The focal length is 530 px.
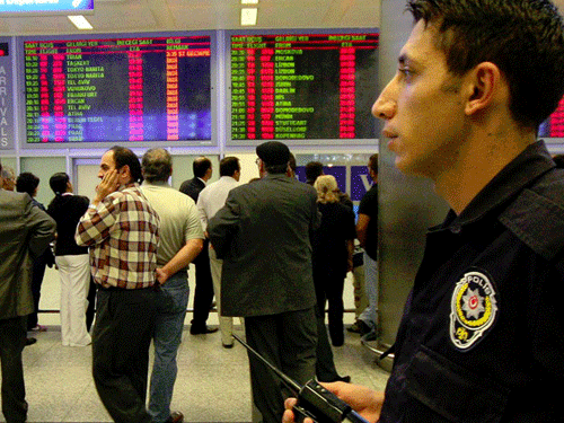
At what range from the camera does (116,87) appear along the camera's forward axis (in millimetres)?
7005

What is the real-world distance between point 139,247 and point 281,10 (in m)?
4.32

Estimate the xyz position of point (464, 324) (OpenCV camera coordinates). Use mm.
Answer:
(247, 153, 729)

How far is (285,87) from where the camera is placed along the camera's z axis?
6.99 metres

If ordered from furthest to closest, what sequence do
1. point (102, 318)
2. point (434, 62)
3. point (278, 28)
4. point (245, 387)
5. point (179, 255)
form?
point (278, 28) → point (245, 387) → point (179, 255) → point (102, 318) → point (434, 62)

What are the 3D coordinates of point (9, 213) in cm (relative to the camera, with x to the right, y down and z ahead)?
(-158, 1, 301)

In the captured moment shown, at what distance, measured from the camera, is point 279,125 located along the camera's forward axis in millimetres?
7083

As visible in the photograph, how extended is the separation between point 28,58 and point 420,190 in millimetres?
5814

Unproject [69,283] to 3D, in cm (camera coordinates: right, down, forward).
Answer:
(-190, 65, 466)

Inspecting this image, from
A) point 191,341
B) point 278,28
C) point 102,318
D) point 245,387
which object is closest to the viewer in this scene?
point 102,318

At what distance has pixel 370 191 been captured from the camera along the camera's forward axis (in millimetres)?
4588

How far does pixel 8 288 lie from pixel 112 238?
0.84 m

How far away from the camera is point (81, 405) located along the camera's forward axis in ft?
11.3

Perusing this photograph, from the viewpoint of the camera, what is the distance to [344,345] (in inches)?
188

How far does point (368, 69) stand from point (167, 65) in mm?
2672

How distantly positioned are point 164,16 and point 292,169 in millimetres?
3459

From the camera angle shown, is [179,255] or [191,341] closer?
[179,255]

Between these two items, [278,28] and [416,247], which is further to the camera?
[278,28]

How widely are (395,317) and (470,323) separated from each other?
343cm

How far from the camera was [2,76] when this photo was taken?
23.4 ft

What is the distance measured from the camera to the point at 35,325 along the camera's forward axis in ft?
16.9

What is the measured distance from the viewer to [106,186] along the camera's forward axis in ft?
9.14

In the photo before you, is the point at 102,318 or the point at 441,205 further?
the point at 441,205
